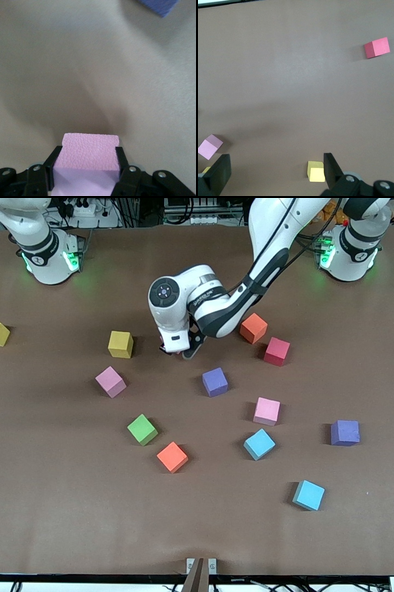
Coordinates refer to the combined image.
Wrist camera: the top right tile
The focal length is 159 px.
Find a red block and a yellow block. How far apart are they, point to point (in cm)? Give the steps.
Red block: at (377, 47), depth ≈ 60.1 cm
Yellow block: at (315, 171), depth ≈ 63.3 cm
Offset across the image ≈ 54.2 cm
Depth offset = 63.3 − 60.1 = 3.2 cm
Total distance = √(offset across the image² + depth offset²) = √(54.2² + 3.2²) = 54.3 cm
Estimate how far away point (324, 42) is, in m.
0.646
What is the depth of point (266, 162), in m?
0.679
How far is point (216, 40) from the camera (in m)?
0.625
